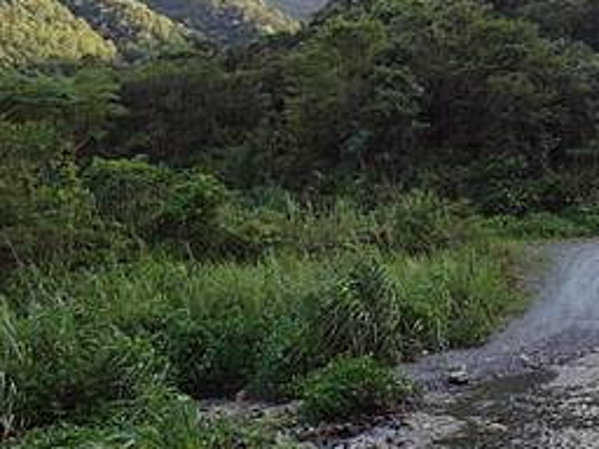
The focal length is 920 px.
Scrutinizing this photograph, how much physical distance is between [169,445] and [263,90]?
22479mm

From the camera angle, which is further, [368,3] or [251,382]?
[368,3]

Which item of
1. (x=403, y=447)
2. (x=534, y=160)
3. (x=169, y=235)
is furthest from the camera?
(x=534, y=160)

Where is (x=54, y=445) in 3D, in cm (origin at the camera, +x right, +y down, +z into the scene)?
(-135, 124, 543)

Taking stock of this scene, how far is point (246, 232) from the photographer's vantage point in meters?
13.1

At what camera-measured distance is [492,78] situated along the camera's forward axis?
2104 centimetres

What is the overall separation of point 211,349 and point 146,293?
53.9 inches

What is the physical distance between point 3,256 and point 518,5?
23.4m

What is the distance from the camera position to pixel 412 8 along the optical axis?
82.5 feet

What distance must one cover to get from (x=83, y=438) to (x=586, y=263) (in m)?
10.7

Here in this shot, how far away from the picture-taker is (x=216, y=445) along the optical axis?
5.47 m

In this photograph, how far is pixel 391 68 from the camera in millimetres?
21978

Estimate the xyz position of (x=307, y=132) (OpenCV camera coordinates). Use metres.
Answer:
(0.23, -2.28, 22.73)

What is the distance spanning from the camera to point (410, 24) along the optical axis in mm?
23883

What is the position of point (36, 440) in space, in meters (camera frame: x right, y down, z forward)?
(-1.46, 1.22, 5.49)

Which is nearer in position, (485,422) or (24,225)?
(485,422)

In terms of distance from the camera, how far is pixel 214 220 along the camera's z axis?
13179 millimetres

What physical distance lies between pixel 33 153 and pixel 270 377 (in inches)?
215

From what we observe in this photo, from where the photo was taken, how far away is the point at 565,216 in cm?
1957

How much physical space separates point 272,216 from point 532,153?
932cm

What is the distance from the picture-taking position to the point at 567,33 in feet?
89.0

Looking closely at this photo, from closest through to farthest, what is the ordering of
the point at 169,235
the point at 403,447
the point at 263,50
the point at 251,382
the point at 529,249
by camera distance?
the point at 403,447 < the point at 251,382 < the point at 169,235 < the point at 529,249 < the point at 263,50

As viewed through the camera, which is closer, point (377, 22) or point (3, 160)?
point (3, 160)
